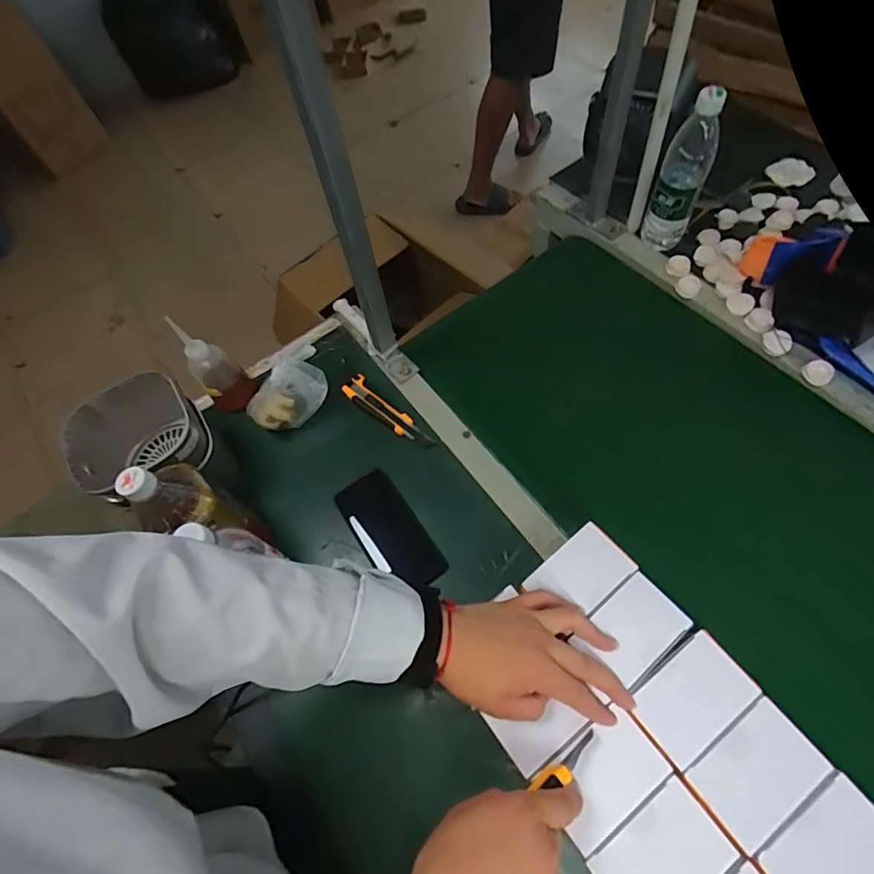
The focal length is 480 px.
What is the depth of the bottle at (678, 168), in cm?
71.1
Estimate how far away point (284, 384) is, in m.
0.676
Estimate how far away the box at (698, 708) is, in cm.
41.1
